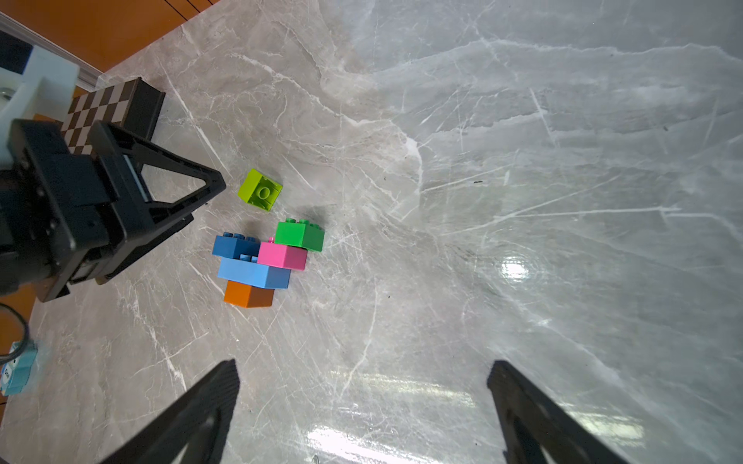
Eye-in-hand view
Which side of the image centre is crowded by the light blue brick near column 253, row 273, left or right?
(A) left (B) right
(A) left
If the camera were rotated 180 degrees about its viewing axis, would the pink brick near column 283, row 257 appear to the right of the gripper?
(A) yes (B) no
(A) yes
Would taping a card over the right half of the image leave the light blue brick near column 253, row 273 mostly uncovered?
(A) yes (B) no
(A) yes
